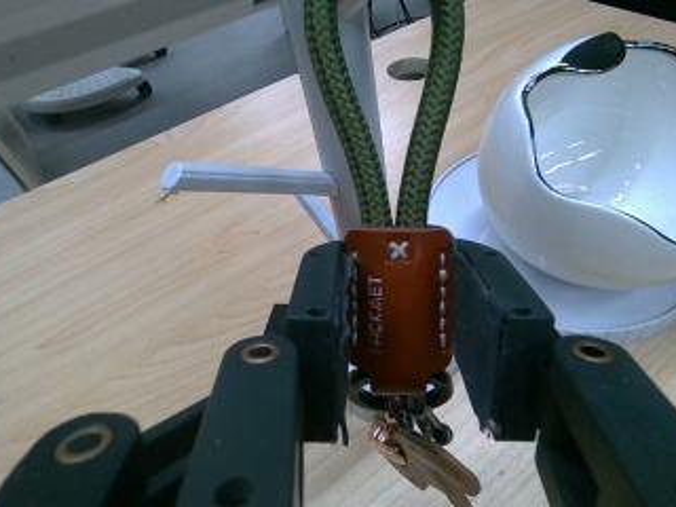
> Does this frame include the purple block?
no
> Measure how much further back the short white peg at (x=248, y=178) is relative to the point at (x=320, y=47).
roughly 26 millimeters
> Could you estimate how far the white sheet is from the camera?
I don't see a white sheet.
